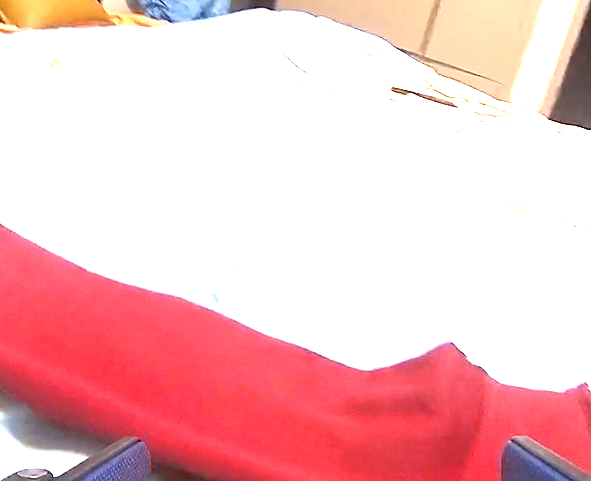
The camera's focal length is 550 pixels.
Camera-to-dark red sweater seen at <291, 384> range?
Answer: 12 in
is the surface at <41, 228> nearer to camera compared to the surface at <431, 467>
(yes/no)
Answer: no
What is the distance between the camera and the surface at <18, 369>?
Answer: 10 in
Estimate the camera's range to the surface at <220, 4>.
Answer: 93 in
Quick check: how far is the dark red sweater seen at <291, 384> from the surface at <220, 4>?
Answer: 95 in
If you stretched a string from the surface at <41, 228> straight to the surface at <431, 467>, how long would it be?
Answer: 13 in
